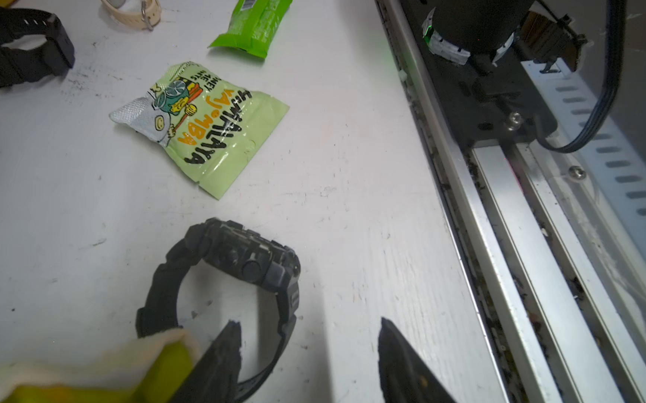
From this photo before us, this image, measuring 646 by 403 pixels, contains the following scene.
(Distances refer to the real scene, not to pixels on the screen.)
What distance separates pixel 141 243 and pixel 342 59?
0.211 m

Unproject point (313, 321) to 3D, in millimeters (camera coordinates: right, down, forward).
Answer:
(-6, 64, 148)

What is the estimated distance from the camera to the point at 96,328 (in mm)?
143

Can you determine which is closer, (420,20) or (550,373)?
(550,373)

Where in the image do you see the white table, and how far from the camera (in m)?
(49, 202), 0.169 m

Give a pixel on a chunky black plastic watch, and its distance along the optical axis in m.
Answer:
(246,258), 0.110 m

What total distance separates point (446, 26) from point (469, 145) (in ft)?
0.305

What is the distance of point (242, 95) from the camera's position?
0.193m

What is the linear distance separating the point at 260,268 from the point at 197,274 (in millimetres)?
65

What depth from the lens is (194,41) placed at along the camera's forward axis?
227mm

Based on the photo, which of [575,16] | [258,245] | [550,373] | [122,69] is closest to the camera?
[258,245]

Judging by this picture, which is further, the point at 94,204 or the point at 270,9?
the point at 270,9

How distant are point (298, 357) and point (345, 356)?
0.086 feet

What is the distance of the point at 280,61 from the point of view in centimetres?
22.0

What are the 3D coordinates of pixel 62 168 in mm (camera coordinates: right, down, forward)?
(-199, -24, 178)

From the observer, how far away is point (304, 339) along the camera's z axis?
14.4 centimetres

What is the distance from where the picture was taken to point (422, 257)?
0.538 ft

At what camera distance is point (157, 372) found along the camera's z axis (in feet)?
0.342

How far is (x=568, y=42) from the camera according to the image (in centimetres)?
23.1

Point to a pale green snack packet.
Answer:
(203, 125)
